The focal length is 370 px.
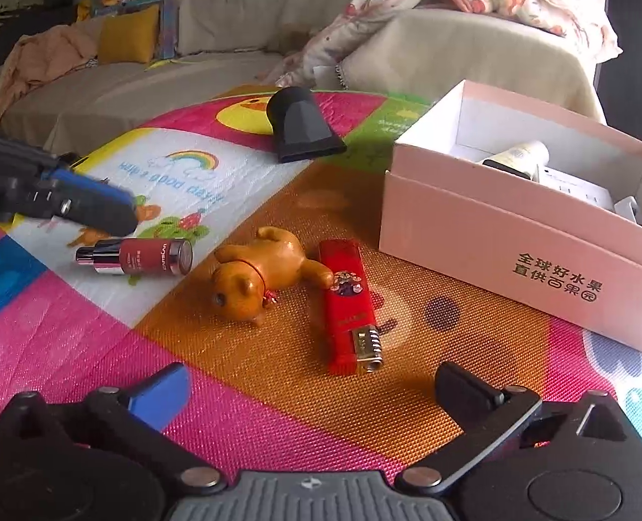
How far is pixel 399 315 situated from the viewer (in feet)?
0.580

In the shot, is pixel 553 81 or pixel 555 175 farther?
pixel 553 81

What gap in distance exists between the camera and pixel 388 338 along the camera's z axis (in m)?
0.166

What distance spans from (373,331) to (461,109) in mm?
254

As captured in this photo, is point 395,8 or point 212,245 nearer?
point 212,245

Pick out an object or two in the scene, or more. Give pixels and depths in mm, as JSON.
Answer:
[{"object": "red lighter", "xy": [350, 311], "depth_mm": 163}, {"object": "brown bear figurine", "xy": [260, 273], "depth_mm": 164}, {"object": "beige sofa", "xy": [130, 85], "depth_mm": 884}, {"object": "pink open box", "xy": [543, 251], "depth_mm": 156}, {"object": "black hair-dryer nozzle", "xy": [299, 124], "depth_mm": 299}]

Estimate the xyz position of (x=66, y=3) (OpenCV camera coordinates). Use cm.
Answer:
(-168.2, -176.9, 162.5)

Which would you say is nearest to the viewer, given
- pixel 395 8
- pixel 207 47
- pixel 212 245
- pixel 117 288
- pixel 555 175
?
pixel 117 288

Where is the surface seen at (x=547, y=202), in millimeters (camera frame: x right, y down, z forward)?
(100, -27, 144)

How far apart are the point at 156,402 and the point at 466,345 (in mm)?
133

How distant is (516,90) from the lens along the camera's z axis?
14.91 inches

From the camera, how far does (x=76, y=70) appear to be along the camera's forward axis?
137.4 centimetres

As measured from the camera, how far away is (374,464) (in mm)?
121

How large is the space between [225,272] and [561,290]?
162mm

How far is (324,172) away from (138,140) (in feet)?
0.674

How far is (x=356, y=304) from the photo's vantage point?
0.545 ft

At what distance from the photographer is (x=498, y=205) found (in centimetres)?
15.7

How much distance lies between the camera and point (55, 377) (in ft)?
0.466
